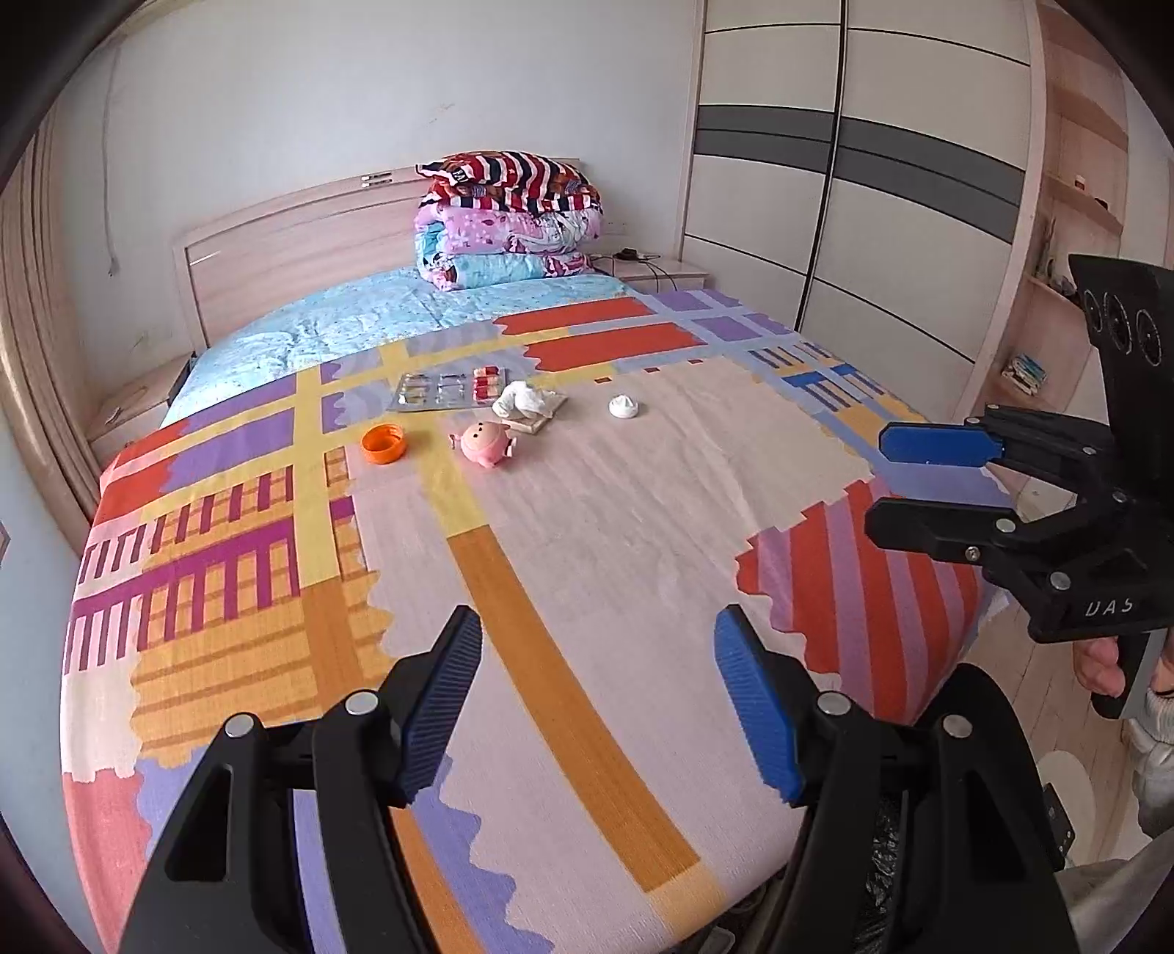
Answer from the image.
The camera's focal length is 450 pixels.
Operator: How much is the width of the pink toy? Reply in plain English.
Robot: 3.1 centimetres or so.
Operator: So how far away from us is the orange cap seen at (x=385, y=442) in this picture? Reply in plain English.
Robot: Its depth is about 28.8 centimetres.
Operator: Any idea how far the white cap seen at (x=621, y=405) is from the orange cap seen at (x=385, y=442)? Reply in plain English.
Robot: ~17.3 centimetres
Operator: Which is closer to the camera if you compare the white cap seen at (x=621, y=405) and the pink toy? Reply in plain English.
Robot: Pretty sure it's the pink toy.
